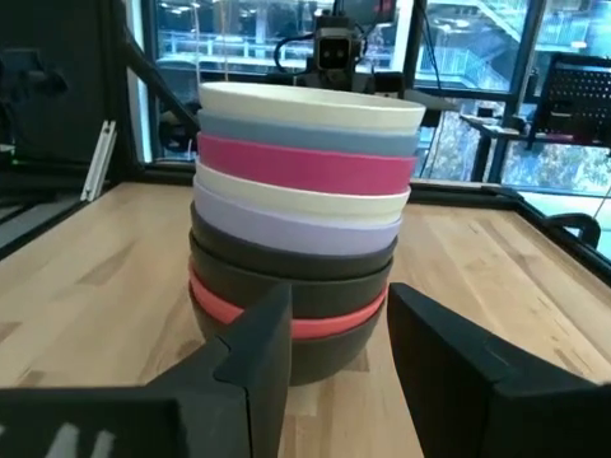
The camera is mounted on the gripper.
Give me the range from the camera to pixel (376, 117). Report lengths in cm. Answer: 21.3 cm
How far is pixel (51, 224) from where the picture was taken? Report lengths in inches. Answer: 22.3 in
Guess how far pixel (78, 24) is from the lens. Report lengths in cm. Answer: 68.7 cm
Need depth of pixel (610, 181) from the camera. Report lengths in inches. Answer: 141.9 in
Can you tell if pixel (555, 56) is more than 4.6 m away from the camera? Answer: no
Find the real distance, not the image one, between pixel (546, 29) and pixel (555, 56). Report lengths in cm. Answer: 168.1 cm
